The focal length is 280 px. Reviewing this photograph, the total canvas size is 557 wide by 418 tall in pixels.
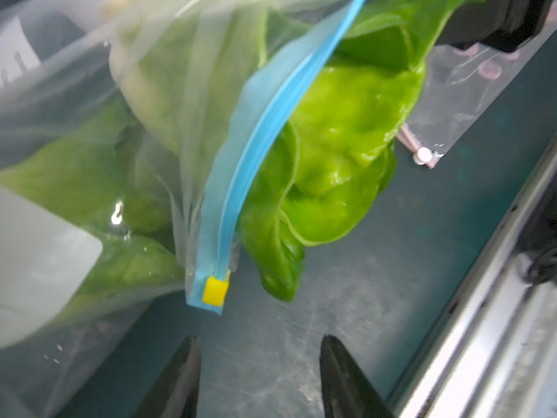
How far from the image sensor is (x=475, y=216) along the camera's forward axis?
1.020 feet

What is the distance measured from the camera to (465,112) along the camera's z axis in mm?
341

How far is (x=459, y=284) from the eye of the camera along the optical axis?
28.7 cm

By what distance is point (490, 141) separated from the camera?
1.129 feet

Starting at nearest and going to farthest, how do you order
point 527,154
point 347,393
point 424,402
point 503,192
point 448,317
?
point 347,393 → point 424,402 → point 448,317 → point 503,192 → point 527,154

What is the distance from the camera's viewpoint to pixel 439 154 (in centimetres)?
31.6

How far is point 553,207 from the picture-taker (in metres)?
0.33

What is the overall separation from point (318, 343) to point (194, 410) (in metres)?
0.17

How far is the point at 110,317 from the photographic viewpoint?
211 mm

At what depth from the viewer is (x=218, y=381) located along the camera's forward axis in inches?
8.56

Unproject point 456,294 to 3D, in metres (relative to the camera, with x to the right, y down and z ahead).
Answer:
(0.170, 0.076, 0.283)

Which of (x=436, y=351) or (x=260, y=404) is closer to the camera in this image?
(x=260, y=404)

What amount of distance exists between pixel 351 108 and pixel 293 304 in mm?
193

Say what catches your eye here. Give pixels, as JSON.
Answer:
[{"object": "zipper bag", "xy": [62, 86]}, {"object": "blue zip strip", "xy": [269, 119]}]

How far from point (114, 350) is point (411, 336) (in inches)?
9.80

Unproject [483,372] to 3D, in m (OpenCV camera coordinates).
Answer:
(0.183, 0.136, 0.268)

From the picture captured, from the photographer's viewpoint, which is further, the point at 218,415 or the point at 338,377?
the point at 218,415

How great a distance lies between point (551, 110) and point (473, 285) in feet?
0.88
